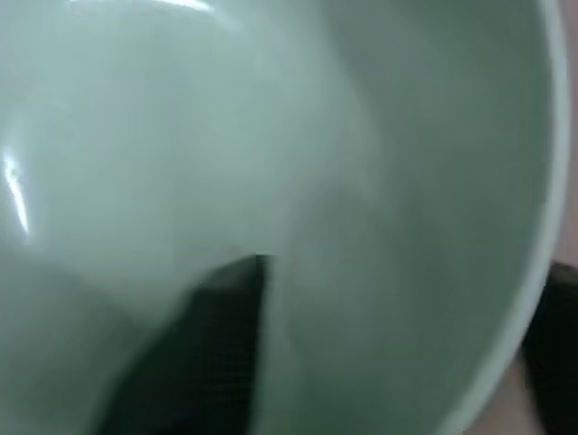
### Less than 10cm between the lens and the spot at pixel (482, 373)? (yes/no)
Yes

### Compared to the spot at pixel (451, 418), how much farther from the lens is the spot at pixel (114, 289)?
5.1cm

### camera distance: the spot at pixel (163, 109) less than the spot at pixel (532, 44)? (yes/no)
No

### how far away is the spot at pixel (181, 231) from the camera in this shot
11.5cm

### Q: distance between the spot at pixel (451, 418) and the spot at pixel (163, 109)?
8.8cm

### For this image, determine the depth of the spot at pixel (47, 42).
11.7cm

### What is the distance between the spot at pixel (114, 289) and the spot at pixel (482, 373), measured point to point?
7.9cm

